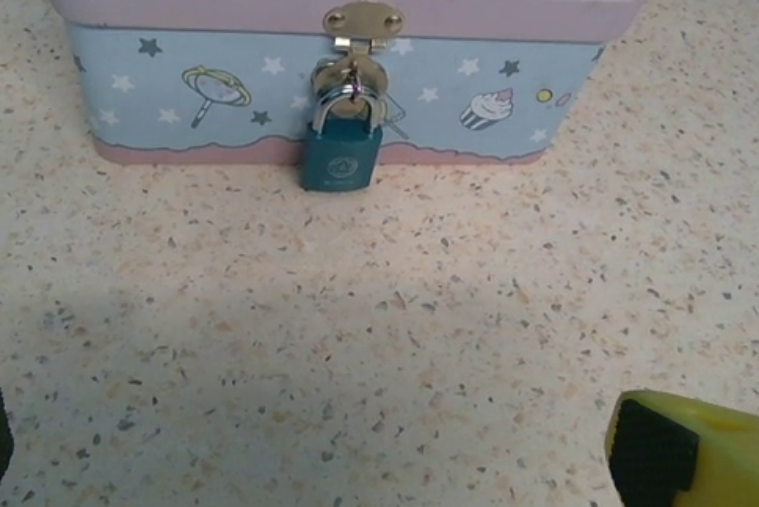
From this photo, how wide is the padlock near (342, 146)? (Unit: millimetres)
24 mm
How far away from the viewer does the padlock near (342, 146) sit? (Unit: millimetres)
195 mm
